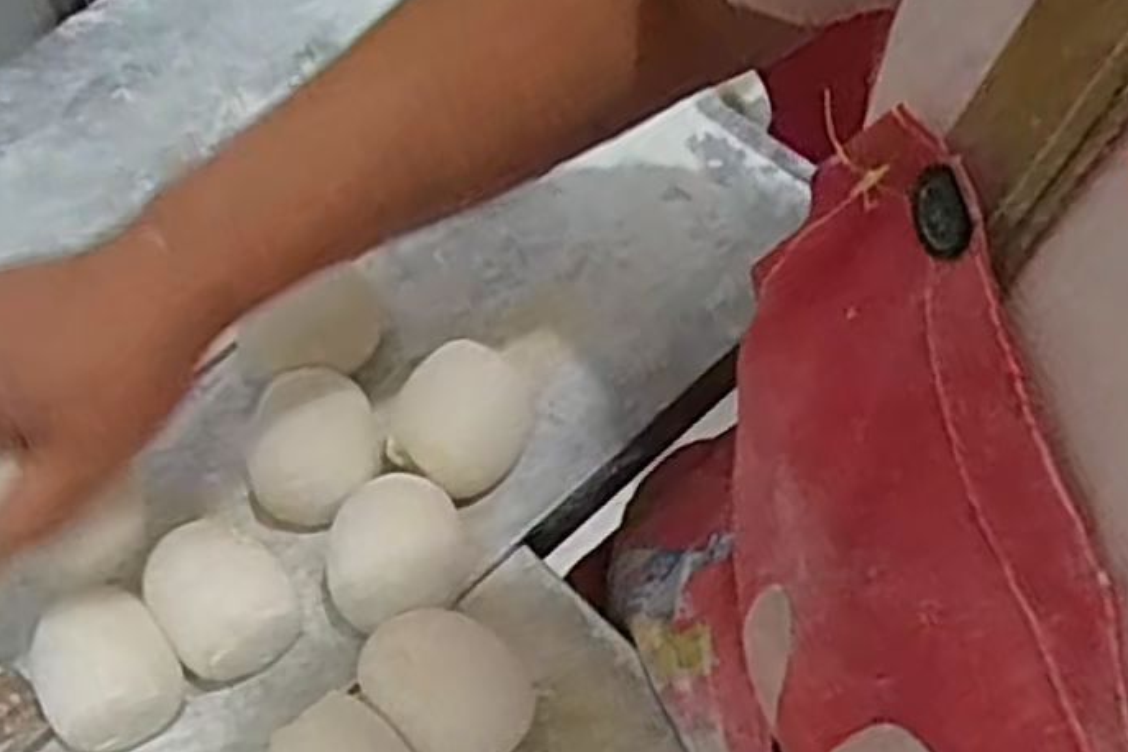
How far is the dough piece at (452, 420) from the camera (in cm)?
49.9
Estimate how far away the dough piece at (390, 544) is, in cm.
47.1
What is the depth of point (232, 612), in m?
0.45
